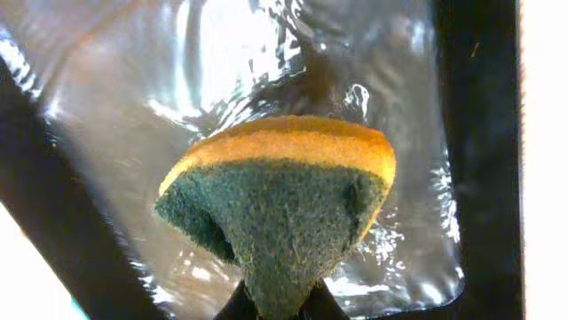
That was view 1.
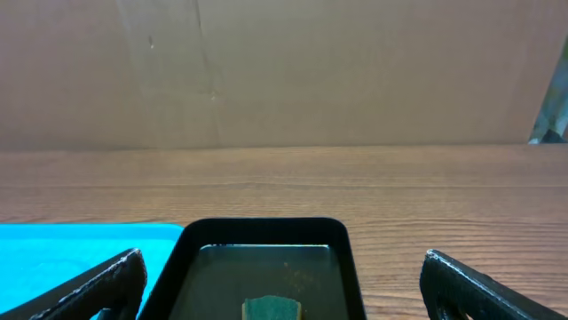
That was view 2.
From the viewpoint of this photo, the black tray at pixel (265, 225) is 34.6 centimeters away.
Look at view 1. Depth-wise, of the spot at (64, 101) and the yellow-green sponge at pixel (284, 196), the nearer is the yellow-green sponge at pixel (284, 196).
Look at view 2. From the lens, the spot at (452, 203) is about 42.4 centimeters away.
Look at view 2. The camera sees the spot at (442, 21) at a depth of 51.3 centimeters.
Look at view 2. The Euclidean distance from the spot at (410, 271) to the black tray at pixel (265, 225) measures 17.0 centimeters.
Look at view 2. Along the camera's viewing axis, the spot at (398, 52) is 54.1 centimeters out.
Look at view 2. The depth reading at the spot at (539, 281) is 29.7 centimeters.
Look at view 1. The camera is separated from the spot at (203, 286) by 17.0 centimeters.
